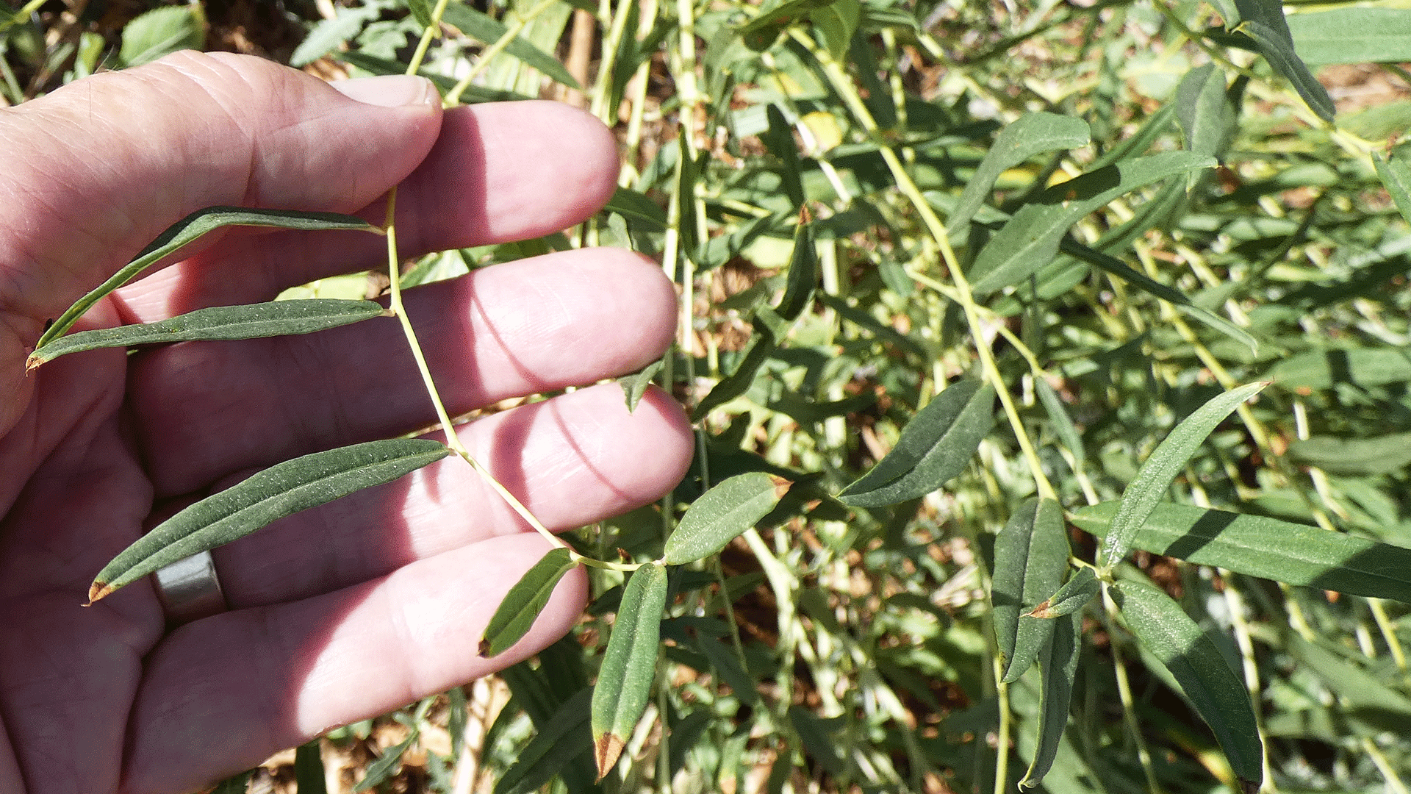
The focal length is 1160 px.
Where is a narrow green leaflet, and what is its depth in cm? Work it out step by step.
Pixel: (220, 326)
Opposite edges: (31, 355), (389, 312)
Apparent size = sqrt((389 - 31)^2 + (355 - 312)^2) = 361 px
Actual size ≈ 6.4 cm
Distance from the camera = focal length * actual size / apparent size = 1160 * 6.4 / 361 = 20.6 cm
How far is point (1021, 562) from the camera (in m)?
0.22
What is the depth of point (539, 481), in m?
0.28
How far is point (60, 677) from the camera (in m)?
0.27
